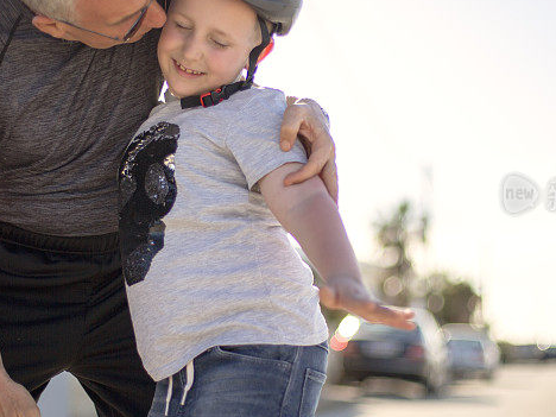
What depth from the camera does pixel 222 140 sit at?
210 cm

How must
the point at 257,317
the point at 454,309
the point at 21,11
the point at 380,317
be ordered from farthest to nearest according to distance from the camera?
the point at 454,309 → the point at 21,11 → the point at 257,317 → the point at 380,317

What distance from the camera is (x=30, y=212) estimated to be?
2502 millimetres

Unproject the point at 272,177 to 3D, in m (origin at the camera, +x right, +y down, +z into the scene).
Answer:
(-0.01, -0.07, 1.98)

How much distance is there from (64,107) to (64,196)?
0.79 ft

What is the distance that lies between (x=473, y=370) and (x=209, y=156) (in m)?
26.1

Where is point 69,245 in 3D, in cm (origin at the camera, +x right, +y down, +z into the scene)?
(-56, 10, 254)

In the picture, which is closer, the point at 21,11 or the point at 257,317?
the point at 257,317

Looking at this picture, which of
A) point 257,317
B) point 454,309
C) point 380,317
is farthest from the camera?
point 454,309

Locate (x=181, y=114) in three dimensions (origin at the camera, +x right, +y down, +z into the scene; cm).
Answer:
(-23, -23, 226)

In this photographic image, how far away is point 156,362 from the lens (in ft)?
6.84

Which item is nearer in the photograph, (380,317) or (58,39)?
(380,317)

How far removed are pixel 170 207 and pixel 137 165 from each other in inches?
8.4

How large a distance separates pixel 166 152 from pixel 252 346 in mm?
523

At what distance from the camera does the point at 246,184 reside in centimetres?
211

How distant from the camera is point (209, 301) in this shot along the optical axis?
2004 mm

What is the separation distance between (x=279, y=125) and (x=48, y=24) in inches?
26.6

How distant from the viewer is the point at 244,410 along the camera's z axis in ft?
6.26

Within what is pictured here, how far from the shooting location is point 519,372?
43375 millimetres

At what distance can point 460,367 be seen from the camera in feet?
89.5

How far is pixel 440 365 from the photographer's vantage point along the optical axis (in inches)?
743

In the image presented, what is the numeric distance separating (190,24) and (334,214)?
0.67 metres

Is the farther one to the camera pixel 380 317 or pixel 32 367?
pixel 32 367
